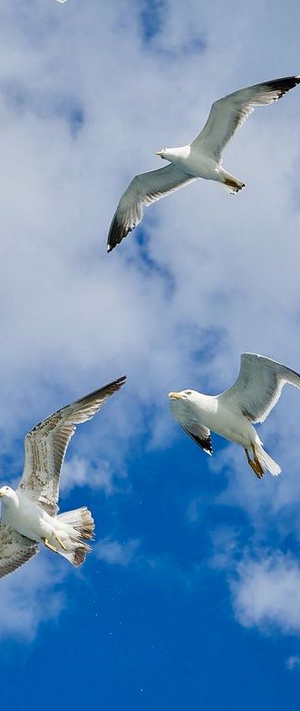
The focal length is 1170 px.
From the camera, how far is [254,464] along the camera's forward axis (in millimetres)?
18261

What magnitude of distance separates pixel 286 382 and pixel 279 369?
44 cm

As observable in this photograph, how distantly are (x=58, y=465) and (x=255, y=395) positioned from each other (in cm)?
338

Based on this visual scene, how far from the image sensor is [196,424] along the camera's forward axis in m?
19.3

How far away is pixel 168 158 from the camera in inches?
836

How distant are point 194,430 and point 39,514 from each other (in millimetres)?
3761

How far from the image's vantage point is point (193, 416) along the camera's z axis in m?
18.8

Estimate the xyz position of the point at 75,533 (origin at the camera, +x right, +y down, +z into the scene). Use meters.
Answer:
(-1.07, 2.56, 16.77)

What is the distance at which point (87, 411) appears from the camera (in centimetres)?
1681

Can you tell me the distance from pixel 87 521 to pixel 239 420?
3.04 meters

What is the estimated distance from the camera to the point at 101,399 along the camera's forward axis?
1692 cm

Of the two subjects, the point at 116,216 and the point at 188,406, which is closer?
the point at 188,406

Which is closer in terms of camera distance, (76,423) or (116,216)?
(76,423)

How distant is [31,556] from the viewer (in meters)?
17.4

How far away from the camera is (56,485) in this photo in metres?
17.0

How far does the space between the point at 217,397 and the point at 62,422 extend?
296 centimetres

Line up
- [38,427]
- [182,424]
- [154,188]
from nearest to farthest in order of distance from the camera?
[38,427]
[182,424]
[154,188]

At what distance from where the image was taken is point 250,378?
17944 millimetres

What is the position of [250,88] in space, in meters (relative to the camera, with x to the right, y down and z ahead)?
(1.75, -4.65, 20.32)

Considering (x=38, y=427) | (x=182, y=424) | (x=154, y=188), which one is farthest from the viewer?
(x=154, y=188)

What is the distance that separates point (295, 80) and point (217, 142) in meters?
1.74

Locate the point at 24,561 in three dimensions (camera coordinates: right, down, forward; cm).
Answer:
(-186, 307, 1744)

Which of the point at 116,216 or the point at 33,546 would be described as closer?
the point at 33,546
